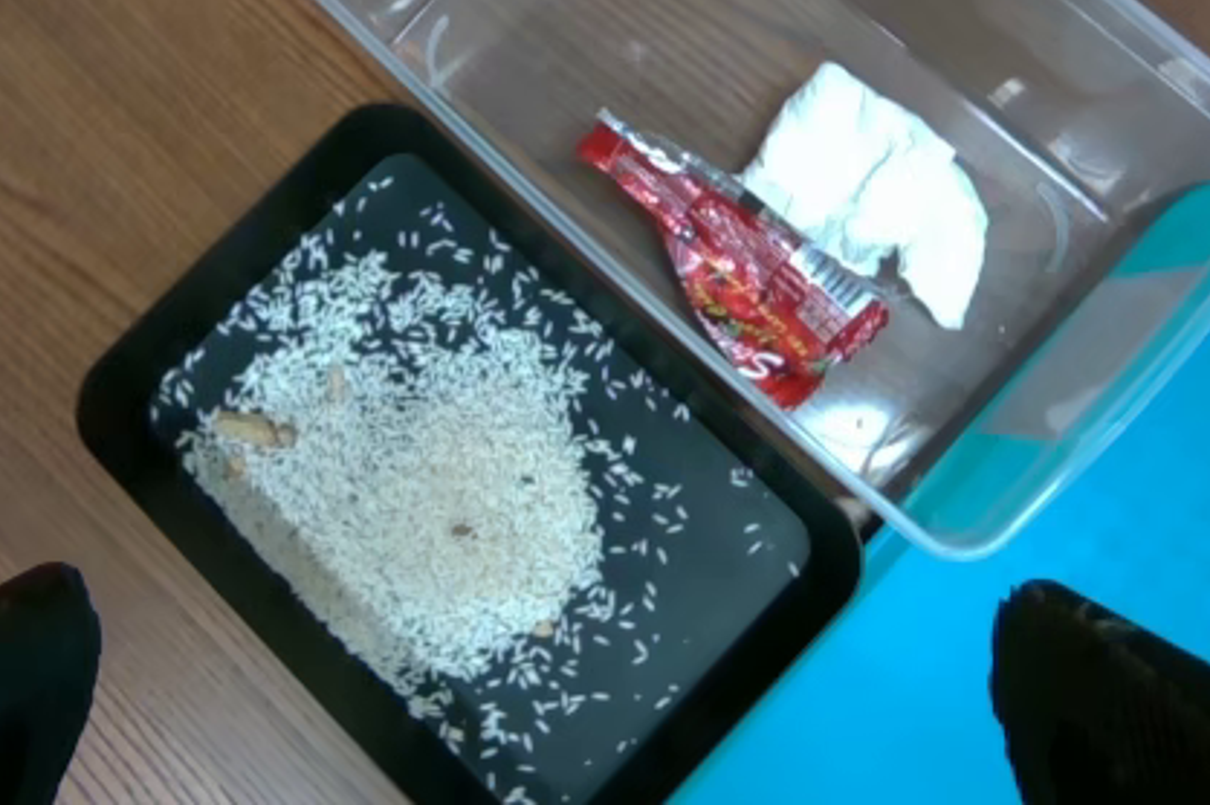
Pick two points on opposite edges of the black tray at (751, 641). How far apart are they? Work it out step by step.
Physical size ≈ 28.4 cm
Edges: (221, 244), (713, 743)
Apparent size = sqrt((713 - 221)^2 + (743 - 244)^2) = 701 px
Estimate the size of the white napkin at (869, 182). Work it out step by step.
Physical size ≈ 9.9 cm
Edges: (777, 122), (983, 256)
Apparent size = sqrt((983 - 777)^2 + (256 - 122)^2) = 246 px
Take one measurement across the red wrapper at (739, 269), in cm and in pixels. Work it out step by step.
Physical size ≈ 13.2 cm
Edges: (588, 135), (841, 360)
Apparent size = sqrt((841 - 588)^2 + (360 - 135)^2) = 339 px
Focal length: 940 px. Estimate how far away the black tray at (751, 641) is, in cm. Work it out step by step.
Distance = focal length * physical size / apparent size = 940 * 28.4 / 701 = 38.1 cm
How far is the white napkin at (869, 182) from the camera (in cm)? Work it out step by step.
Distance = focal length * physical size / apparent size = 940 * 9.9 / 246 = 37.8 cm
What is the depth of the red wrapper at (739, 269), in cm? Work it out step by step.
Distance = focal length * physical size / apparent size = 940 * 13.2 / 339 = 36.6 cm
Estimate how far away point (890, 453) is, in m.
0.389
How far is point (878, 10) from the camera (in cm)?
41.2
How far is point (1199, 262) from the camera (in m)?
0.309
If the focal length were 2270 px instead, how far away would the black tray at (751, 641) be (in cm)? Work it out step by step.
Distance = focal length * physical size / apparent size = 2270 * 28.4 / 701 = 92.0 cm
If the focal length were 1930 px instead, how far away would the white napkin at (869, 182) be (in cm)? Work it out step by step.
Distance = focal length * physical size / apparent size = 1930 * 9.9 / 246 = 77.7 cm
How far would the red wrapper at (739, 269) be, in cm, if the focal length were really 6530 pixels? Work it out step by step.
Distance = focal length * physical size / apparent size = 6530 * 13.2 / 339 = 254.3 cm
